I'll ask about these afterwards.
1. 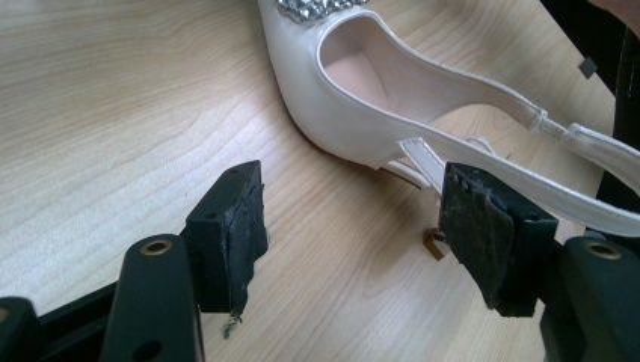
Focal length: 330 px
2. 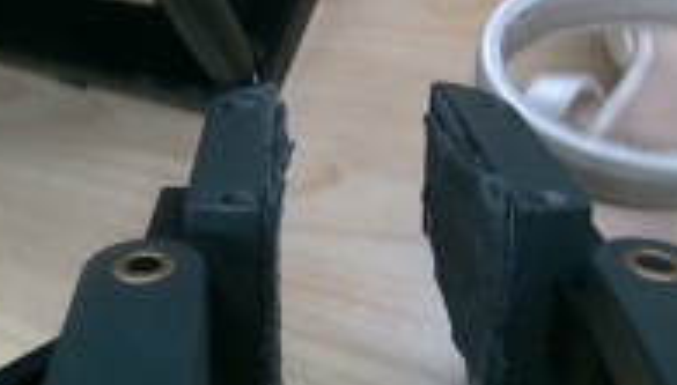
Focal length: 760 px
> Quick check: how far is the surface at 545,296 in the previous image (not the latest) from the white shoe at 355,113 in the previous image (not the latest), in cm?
Between the surface at 545,296 in the previous image (not the latest) and the white shoe at 355,113 in the previous image (not the latest), the distance is 10.9 centimetres.
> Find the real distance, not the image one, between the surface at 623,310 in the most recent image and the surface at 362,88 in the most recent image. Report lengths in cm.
Straight-line distance, the surface at 623,310 in the most recent image to the surface at 362,88 in the most recent image: 16.3 centimetres.
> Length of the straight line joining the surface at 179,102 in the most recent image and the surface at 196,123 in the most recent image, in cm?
distance from the surface at 179,102 in the most recent image to the surface at 196,123 in the most recent image is roughly 0.8 centimetres
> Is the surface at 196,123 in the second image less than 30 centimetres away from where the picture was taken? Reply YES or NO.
YES
